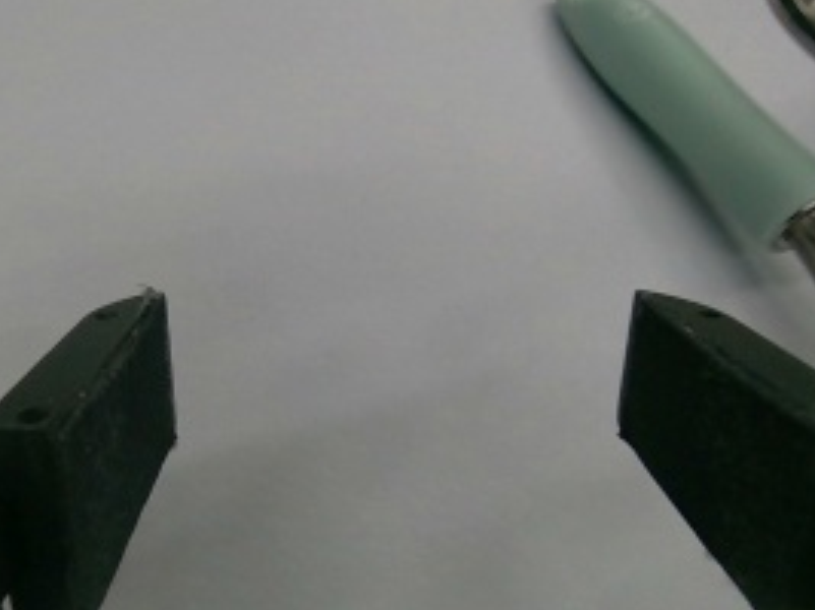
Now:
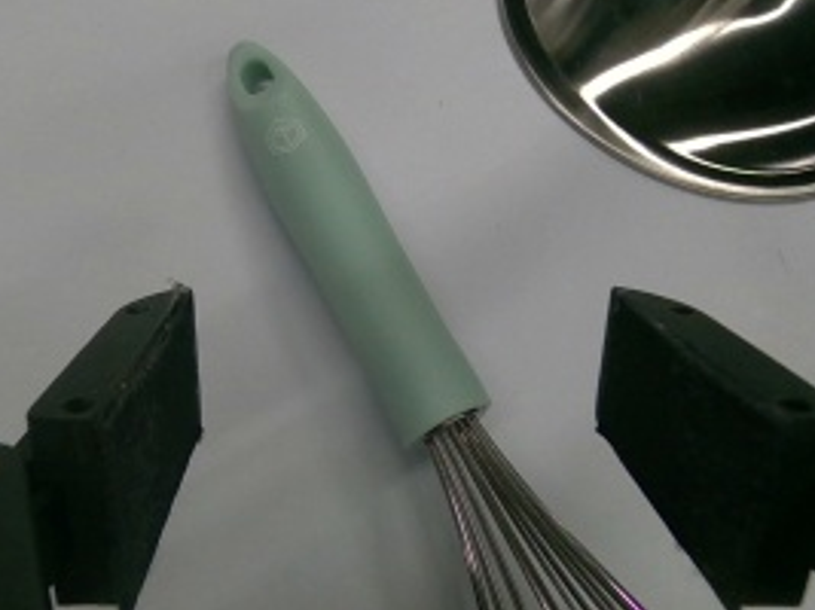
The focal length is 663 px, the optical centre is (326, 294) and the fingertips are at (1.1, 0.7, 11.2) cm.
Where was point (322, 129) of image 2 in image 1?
[657, 11]
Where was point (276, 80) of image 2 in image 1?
out of view
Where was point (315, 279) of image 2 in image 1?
[652, 125]
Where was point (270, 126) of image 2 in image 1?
[613, 9]
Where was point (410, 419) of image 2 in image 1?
[760, 219]
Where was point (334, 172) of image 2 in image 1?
[676, 39]
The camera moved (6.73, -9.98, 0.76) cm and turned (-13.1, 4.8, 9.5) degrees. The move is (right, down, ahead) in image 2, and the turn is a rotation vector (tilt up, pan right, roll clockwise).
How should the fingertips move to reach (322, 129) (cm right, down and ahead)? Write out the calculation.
Same point in image 1: (657, 11)
Lens distortion: small
With the camera's turn undone = (657, 11) rotated by (13.1, -4.8, -9.5) degrees = (564, -231)
Parallax in y = -231 - 129 = -360 px
Pixels from centre = -231 - 294 = -525 px
Depth = (focal length * move down - pixels from centre * move ahead) / parallax = (663 * (-9.98) - (-525) * 0.76) / (-360) = (-6616.74 - (-399)) / (-360) = -6217.74 / (-360) = 17.3 cm
Right of the camera = (x - centre x) * depth / focal length = (322 - 326) * 17.3 / 663 = -0.1 cm
Down from the camera = (y - centre y) * depth / focal length = (129 - 294) * 17.3 / 663 = -4.3 cm
From the fingertips = (right, down, depth) - fingertips = (-0.1, -4.3, 17.3) - (1.1, 0.7, 11.2) = (-1.2, -5.0, 6.1) cm
Between the fingers? no
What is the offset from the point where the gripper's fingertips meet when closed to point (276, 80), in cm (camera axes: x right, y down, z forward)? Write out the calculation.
Same point in image 1: out of view, so can't triangulate
Depth ≈ 17.9 cm
Right of the camera = (x - centre x) * depth / focal length = (276 - 326) * 17.9 / 663 = -1.3 cm
Down from the camera = (y - centre y) * depth / focal length = (80 - 294) * 17.9 / 663 = -5.8 cm
From the fingertips = (right, down, depth) - fingertips = (-1.3, -5.8, 17.9) - (1.1, 0.7, 11.2) = (-2.4, -6.5, 6.7) cm
Between the fingers? no
